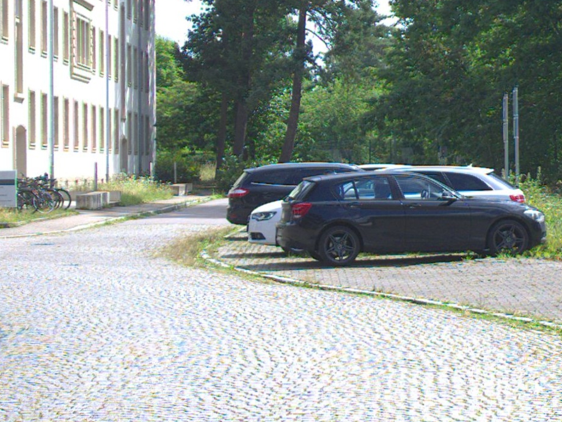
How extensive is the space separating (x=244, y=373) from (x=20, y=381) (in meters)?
1.62

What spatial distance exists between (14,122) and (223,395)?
56.0m

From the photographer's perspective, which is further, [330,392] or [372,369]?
[372,369]

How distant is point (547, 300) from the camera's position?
24514 millimetres

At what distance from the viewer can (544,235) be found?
3282 cm

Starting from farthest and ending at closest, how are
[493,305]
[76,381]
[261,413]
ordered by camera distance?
[493,305] → [76,381] → [261,413]

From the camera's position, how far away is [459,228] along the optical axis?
3256 cm

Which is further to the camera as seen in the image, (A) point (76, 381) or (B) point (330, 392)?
(A) point (76, 381)

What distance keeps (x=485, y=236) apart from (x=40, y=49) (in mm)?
44309

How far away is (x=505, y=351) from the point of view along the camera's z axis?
57.4 feet

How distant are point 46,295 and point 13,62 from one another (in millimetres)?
44805

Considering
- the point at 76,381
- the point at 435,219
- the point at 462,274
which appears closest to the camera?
the point at 76,381

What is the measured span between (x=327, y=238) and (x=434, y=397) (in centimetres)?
1856

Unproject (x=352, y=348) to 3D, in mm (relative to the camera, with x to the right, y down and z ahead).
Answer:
(593, 1139, 17405)

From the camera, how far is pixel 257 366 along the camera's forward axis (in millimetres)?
15955

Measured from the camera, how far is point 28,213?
5378cm

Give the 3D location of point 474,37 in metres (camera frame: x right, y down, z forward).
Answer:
(7.21, -6.42, 77.68)

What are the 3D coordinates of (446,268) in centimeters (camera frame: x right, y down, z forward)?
(251, 86, 3160)

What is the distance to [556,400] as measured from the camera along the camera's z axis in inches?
544

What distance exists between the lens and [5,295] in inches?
1002

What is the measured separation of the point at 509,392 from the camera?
1424cm

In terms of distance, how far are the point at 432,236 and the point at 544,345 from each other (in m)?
14.4
